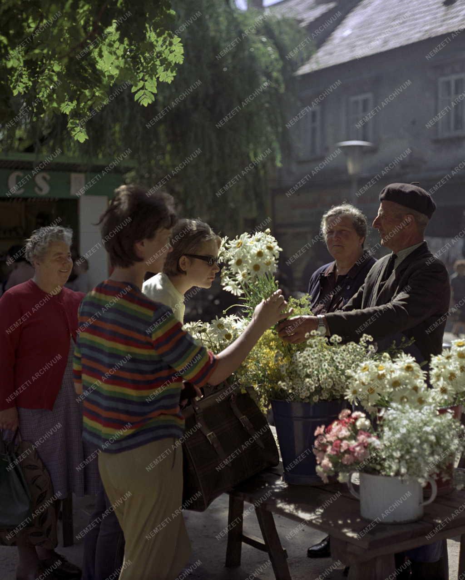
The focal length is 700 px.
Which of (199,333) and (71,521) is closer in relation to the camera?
(199,333)

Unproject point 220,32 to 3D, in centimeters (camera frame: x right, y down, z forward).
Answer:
(-23, -495, 1339)

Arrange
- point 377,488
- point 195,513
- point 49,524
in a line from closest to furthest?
point 377,488 < point 49,524 < point 195,513

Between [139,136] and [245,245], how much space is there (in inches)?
396

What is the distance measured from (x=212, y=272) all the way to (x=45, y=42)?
4.04 feet

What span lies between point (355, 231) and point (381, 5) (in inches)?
710

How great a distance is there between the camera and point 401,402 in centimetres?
239

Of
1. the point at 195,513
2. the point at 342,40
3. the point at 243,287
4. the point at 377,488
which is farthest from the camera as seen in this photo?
the point at 342,40

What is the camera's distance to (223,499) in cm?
490

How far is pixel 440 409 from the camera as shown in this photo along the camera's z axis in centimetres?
246

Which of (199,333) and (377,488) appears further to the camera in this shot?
(199,333)

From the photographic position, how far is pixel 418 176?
17.5 meters

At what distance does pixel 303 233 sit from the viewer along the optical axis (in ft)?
66.7

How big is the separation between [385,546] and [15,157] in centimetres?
866

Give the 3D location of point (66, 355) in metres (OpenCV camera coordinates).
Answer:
(-0.91, 0.36, 3.81)

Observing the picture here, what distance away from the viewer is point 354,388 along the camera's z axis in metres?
2.47

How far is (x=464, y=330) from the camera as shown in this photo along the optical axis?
14.0 metres

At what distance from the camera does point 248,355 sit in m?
2.79

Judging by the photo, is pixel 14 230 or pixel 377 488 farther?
pixel 14 230

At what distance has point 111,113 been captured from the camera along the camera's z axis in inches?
463

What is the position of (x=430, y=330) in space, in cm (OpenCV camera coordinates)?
(90, 18, 314)

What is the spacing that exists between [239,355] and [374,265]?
1.48 m

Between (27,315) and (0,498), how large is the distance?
0.93m
